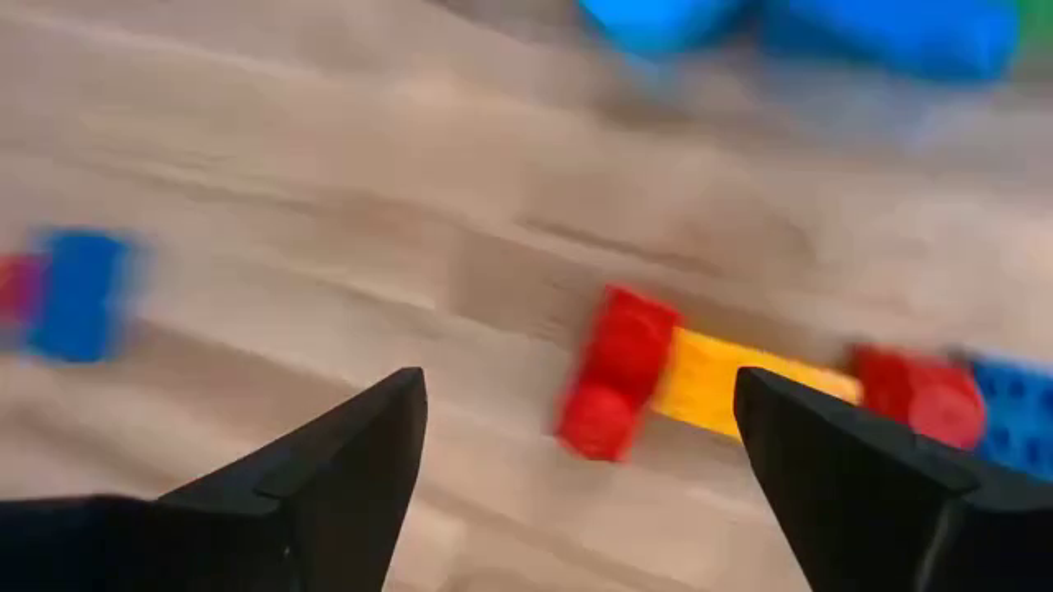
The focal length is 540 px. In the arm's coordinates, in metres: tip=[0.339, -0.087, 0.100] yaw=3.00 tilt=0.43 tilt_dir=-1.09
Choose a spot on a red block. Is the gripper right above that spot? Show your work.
Red block: pixel (627, 352)
Going straight down, the gripper lands at: (629, 346)
Gap right in the image ≈ -0.001 m
Gap up in the image ≈ -0.002 m
Image right, in the arm's axes = (cos(yaw), sin(yaw)) = (cos(3.00), sin(3.00)) = (-0.990, 0.141)
Image up, in the arm's axes = (-sin(yaw), cos(yaw)) = (-0.141, -0.990)
Move = gap right * image right + gap up * image up = -0.001 * (-0.990, 0.141) + (-0.002) * (-0.141, -0.990) = (0.001, 0.002) m
New position = tip + move = (0.339, -0.087) + (0.001, 0.002) = (0.340, -0.085) m
Length of the move = sqrt(0.001^2 + 0.002^2) = 0.002 m
Lined up (within 0.02 m)? 0.002 < 0.02, so yes
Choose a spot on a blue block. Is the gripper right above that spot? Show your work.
Blue block: pixel (78, 319)
Going straight down, the gripper lands at: (629, 346)
Gap right in the image ≈ -0.283 m
Gap up in the image ≈ 0.005 m
Image right, in the arm's axes = (cos(yaw), sin(yaw)) = (cos(3.00), sin(3.00)) = (-0.990, 0.141)
Image up, in the arm's axes = (-sin(yaw), cos(yaw)) = (-0.141, -0.990)
Move = gap right * image right + gap up * image up = -0.283 * (-0.990, 0.141) + 0.005 * (-0.141, -0.990) = (0.279, -0.045) m
New position = tip + move = (0.339, -0.087) + (0.279, -0.045) = (0.618, -0.132) m
Length of the move = sqrt(0.279^2 + (-0.045)^2) = 0.283 m
Lined up (within 0.02 m)? 0.283 >= 0.02, so no
